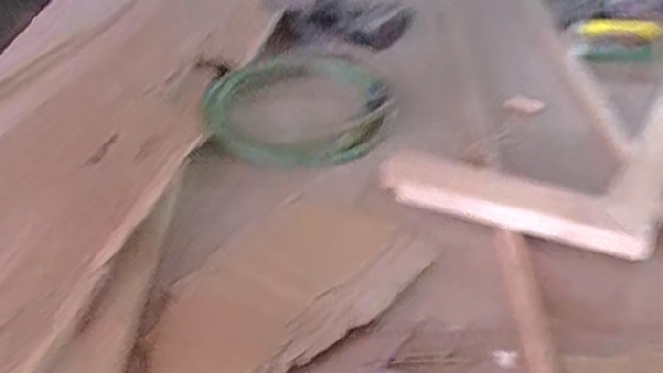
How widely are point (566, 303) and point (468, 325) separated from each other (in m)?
0.106

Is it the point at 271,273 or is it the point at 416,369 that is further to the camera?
the point at 271,273

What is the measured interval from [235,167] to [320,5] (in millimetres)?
573

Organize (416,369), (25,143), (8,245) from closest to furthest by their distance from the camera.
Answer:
(416,369) < (8,245) < (25,143)

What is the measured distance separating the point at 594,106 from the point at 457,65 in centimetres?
23.9

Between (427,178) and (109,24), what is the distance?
81.2cm

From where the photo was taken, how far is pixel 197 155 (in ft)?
2.715

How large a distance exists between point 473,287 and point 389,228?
0.422ft

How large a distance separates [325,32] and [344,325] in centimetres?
77.2

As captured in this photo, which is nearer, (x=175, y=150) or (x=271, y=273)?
(x=271, y=273)

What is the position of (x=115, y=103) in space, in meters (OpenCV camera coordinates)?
(-0.343, -0.131, 0.963)

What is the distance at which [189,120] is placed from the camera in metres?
0.852

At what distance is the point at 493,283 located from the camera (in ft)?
2.078

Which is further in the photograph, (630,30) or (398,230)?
(630,30)

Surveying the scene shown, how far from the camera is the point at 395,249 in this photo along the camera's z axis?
0.689m

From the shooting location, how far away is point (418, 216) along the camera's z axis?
0.725 m

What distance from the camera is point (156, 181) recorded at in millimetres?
804

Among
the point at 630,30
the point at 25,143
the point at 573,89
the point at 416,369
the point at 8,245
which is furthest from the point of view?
the point at 630,30

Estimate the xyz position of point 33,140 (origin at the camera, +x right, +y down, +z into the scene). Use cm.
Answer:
(-39.8, -6.2, 81.2)

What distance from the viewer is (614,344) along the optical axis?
1.871 feet

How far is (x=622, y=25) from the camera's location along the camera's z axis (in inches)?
43.65

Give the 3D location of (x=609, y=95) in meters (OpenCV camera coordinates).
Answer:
(0.436, -0.143, 0.951)

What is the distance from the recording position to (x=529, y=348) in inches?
22.35
